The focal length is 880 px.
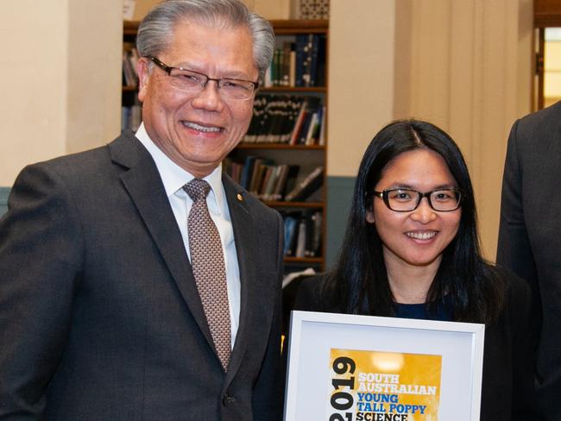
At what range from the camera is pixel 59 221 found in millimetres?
1794

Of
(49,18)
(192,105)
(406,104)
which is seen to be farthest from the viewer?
(406,104)

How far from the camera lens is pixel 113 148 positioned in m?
2.01

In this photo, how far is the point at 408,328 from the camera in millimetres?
2025

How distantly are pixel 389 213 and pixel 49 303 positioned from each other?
88 cm

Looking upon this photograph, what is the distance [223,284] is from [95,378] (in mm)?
355

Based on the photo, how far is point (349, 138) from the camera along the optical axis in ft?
22.4

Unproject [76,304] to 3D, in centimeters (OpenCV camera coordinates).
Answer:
(-43, 20, 184)

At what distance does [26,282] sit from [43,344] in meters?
0.13

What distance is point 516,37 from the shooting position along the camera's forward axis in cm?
730

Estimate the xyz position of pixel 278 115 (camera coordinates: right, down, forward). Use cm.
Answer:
(-2, -88, 809)

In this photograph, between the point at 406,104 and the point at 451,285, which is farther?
the point at 406,104

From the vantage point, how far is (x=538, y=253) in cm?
217

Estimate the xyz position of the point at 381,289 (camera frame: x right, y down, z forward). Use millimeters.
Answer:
(264, 205, 2281)

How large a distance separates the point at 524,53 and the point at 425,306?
5657 mm

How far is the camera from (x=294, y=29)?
313 inches

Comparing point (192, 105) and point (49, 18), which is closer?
point (192, 105)

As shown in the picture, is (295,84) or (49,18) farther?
(295,84)

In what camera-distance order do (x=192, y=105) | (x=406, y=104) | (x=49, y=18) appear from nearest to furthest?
(x=192, y=105) → (x=49, y=18) → (x=406, y=104)

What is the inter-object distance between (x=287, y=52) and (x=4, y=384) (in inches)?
259

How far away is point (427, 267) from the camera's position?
230 centimetres

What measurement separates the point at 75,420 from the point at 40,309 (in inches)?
10.2

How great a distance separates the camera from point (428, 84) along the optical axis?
7.43 metres
